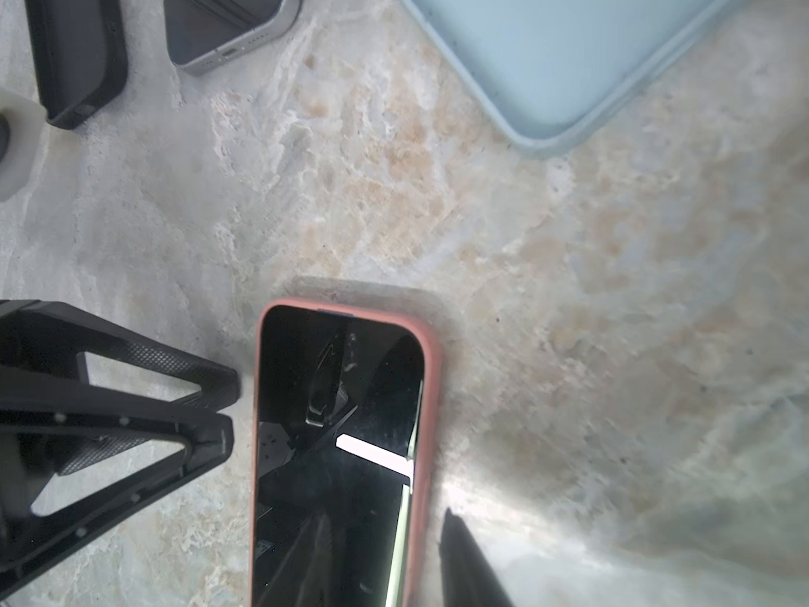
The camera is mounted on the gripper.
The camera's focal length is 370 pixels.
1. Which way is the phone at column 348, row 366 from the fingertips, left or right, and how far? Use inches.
left: 0.5 in
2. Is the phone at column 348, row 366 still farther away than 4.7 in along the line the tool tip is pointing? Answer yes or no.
no
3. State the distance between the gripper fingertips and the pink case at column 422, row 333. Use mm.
~54 mm
